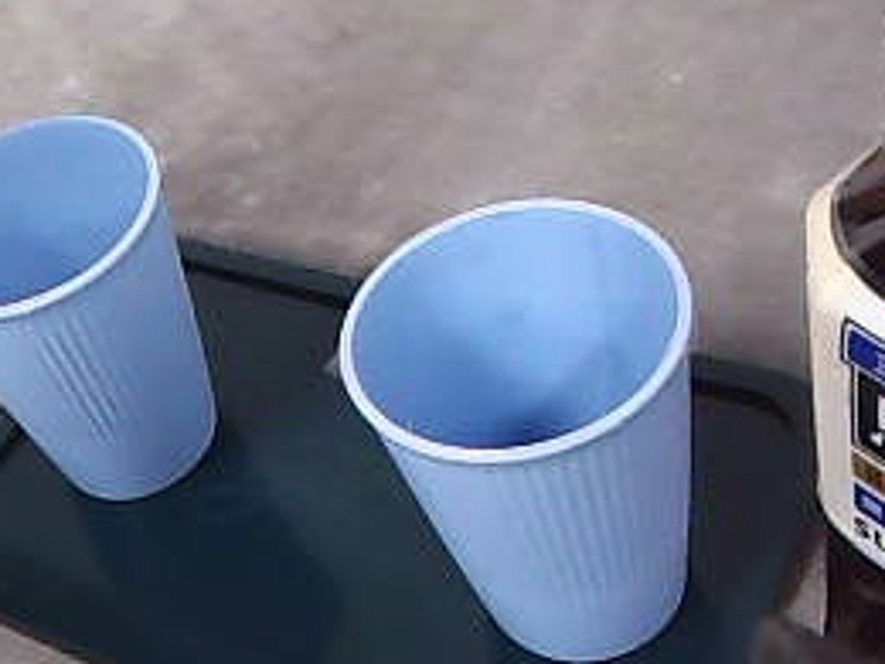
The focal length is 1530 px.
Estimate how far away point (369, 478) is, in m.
0.48
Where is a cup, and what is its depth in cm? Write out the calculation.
Pixel: (519, 342)
Endpoints: (515, 202), (515, 641)
Apparent size = 641 − 202 = 439 px
True size ≈ 11.8 cm
Distance from the camera = focal length × true size / apparent size = 1530 × 11.8 / 439 = 41.1 cm
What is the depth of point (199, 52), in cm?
65.8
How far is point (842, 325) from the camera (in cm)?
26.7
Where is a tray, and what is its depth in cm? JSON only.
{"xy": [284, 597], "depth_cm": 45.6}
